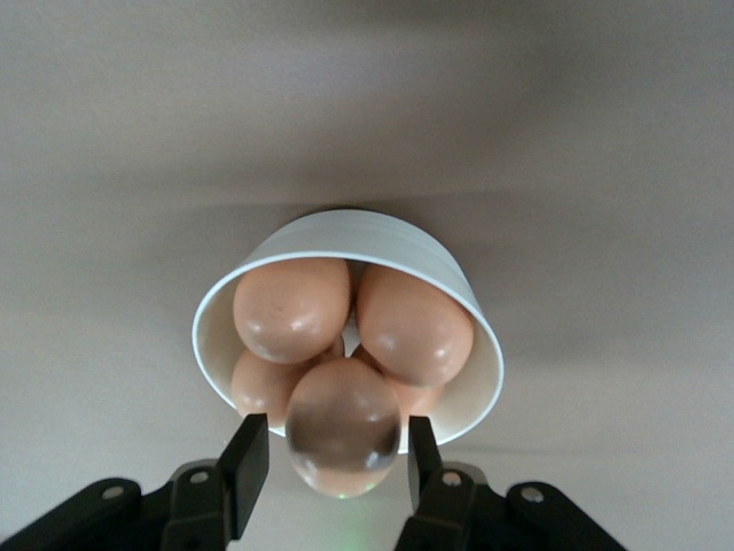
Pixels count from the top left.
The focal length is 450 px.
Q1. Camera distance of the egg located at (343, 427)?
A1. Approximately 14.2 centimetres

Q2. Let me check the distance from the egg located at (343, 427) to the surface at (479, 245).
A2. Approximately 8.8 centimetres

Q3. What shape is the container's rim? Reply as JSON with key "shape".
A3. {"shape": "round"}

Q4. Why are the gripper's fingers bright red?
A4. The gripper's fingers are actually black, not red.

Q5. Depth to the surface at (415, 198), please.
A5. Approximately 16.8 centimetres

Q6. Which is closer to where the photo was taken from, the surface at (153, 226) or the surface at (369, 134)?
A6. The surface at (369, 134)

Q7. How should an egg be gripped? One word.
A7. Gently

